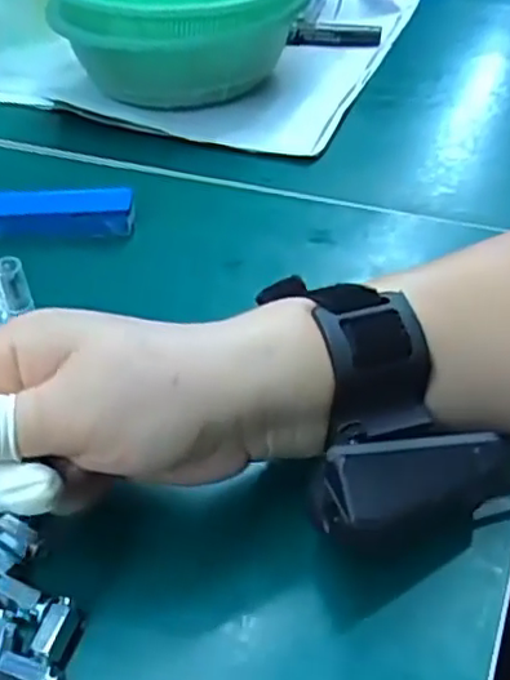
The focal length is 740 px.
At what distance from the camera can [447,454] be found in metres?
0.261

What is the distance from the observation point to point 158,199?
0.464m

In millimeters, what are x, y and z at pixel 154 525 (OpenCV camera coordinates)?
(-40, 73, 285)

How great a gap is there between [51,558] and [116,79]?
0.374 m

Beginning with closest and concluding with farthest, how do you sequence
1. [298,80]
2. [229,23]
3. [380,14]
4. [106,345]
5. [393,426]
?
[106,345], [393,426], [229,23], [298,80], [380,14]

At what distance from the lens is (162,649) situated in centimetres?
25.0

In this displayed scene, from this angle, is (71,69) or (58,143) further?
(71,69)

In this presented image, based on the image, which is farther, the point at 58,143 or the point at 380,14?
the point at 380,14

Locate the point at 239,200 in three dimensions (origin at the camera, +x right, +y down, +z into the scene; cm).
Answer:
(-1.0, -8.3, 45.8)

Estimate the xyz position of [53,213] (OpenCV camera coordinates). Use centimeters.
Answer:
(-11.5, -7.2, 42.1)

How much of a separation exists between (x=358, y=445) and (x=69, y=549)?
11.9 centimetres

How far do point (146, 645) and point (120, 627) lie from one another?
0.040 feet

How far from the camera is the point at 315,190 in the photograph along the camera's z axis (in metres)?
0.463

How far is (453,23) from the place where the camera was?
66.5cm

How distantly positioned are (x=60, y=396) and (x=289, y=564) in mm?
108

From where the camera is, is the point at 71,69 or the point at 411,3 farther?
the point at 411,3

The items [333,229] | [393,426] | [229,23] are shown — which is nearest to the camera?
[393,426]

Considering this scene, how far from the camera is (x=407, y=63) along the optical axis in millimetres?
604

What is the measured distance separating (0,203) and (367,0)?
407 millimetres

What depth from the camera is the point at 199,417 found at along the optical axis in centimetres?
23.2

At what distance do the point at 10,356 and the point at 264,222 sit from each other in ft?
0.768

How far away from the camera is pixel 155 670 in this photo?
0.796 feet

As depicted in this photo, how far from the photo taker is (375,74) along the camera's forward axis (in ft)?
1.923
